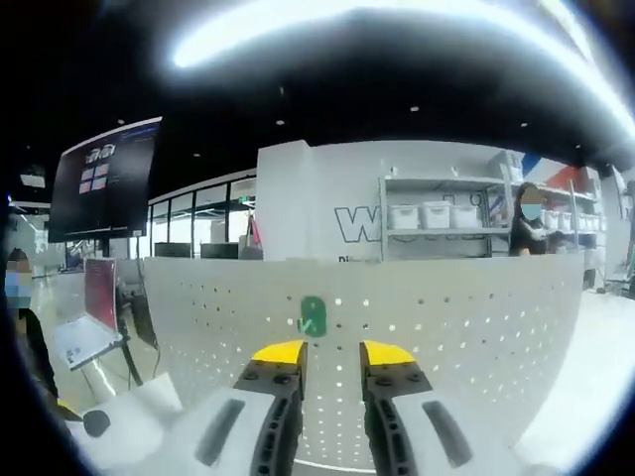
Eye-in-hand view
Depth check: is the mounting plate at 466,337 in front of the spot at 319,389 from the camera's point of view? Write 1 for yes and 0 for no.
1
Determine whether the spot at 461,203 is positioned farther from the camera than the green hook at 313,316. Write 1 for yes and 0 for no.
1
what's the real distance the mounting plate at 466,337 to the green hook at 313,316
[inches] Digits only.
6.3
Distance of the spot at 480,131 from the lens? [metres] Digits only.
2.019
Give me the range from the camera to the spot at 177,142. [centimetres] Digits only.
223.8
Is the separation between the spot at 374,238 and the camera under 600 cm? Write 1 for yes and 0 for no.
1
